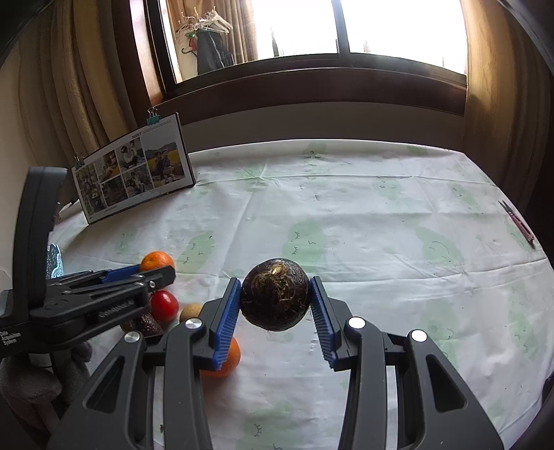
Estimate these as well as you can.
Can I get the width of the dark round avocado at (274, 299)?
3.6cm
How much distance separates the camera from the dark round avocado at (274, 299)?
10.2cm
